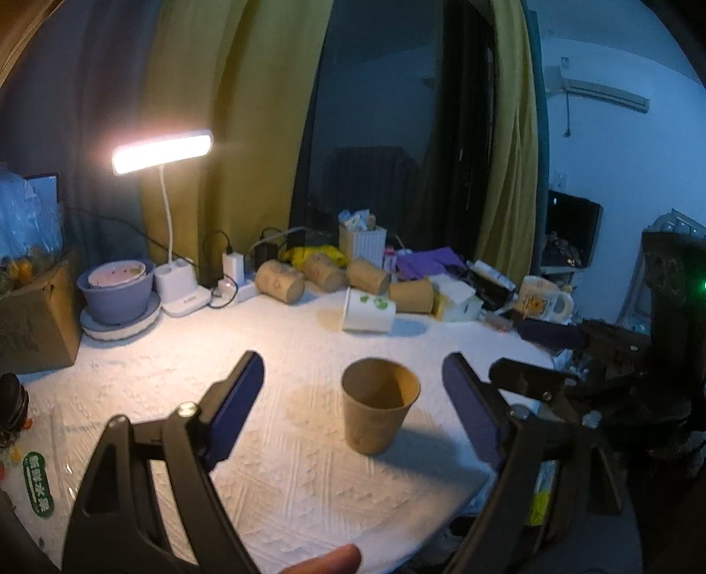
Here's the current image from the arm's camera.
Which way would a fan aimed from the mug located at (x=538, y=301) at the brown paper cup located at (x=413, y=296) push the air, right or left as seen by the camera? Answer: left
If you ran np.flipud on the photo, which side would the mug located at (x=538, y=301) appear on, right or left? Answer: right
